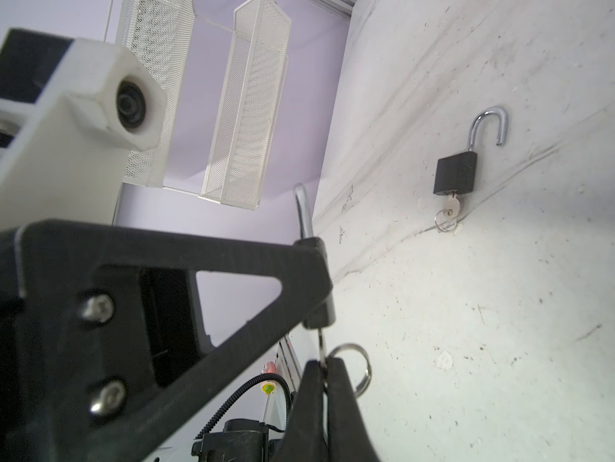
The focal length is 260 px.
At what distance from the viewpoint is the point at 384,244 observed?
290 mm

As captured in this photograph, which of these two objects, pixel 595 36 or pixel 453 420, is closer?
pixel 595 36

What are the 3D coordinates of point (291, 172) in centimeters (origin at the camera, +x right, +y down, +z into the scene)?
(-3.4, -12.9, 60.6)

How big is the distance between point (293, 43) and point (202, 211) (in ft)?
1.32

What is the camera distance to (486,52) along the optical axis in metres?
0.20

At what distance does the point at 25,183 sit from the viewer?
90mm

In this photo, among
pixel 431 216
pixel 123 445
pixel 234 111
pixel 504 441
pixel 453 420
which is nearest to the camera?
pixel 123 445

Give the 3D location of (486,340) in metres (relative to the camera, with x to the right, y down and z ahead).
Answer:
(0.115, 0.065, 0.161)

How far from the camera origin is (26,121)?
9.2 cm

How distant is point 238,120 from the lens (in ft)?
1.34

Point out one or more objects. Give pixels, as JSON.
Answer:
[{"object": "key", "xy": [320, 340]}]

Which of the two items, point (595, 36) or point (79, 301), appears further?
point (595, 36)

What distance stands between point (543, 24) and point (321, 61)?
51.3cm

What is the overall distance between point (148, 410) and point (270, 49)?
486 mm

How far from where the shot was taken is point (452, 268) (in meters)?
0.20

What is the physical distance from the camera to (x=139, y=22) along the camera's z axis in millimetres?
400

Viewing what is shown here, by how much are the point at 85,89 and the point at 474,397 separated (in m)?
0.25

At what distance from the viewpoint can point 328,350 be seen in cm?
37.9
